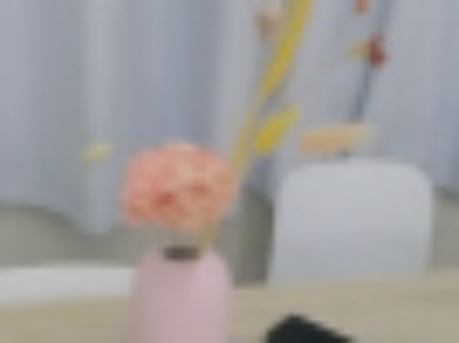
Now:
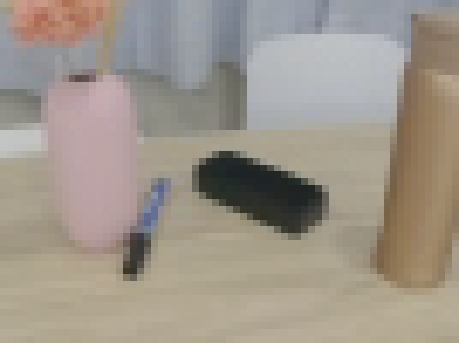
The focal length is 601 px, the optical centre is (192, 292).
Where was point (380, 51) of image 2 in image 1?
[406, 183]
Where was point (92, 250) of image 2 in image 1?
out of view
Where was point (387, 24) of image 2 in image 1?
[411, 152]
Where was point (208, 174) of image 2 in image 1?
[278, 341]
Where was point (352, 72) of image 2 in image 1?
[379, 205]
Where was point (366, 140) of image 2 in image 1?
[415, 293]
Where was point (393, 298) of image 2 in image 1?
out of view
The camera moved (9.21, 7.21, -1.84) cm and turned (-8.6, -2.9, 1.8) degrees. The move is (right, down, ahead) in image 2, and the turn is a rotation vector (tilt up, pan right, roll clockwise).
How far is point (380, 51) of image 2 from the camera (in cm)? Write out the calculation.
Same point in image 1: (406, 183)
Lens distortion: too large to triangulate
Depth by eye ≈ 104.4 cm
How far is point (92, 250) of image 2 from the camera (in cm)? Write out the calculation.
Same point in image 1: out of view, so can't triangulate
Depth by eye ≈ 50.3 cm
